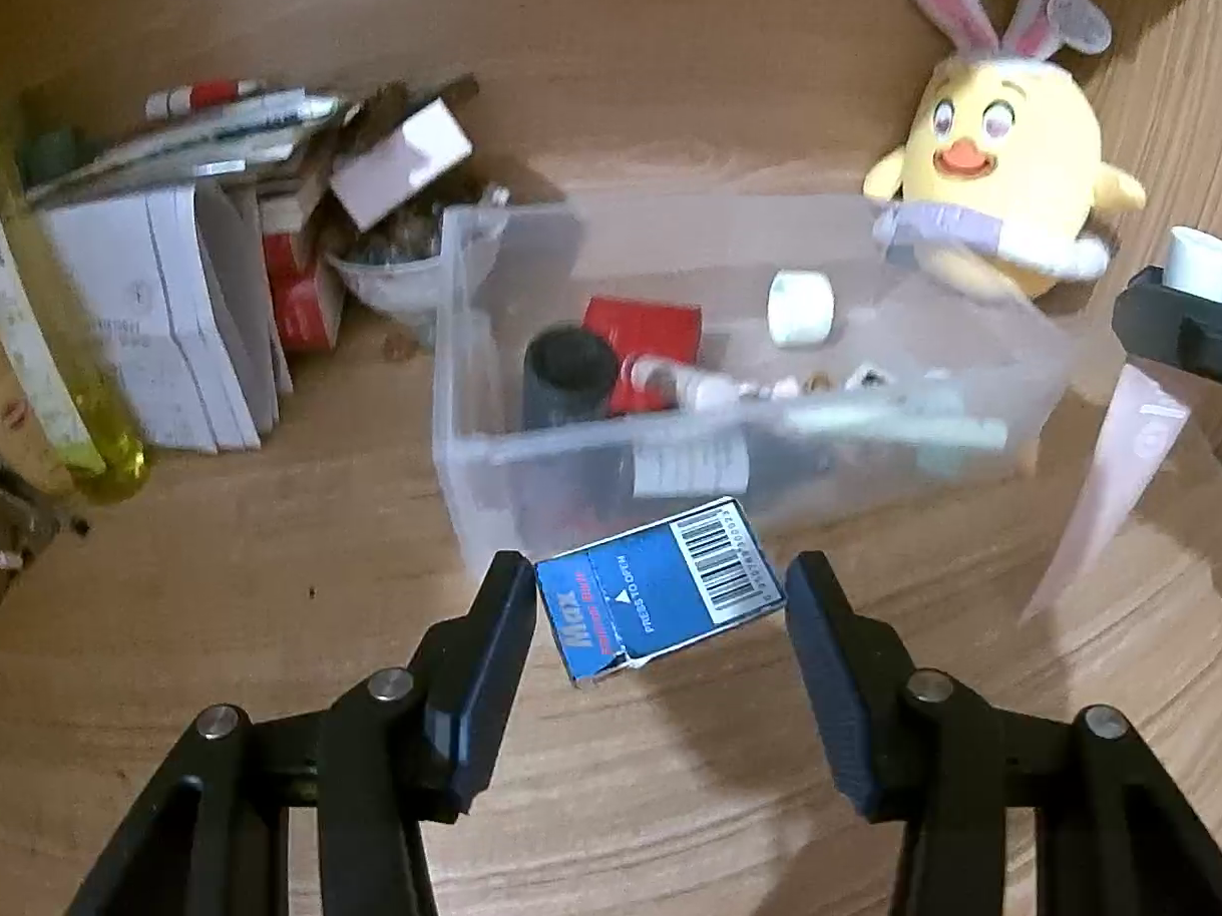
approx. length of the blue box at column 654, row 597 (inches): 1.8
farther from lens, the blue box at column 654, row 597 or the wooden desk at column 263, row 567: wooden desk
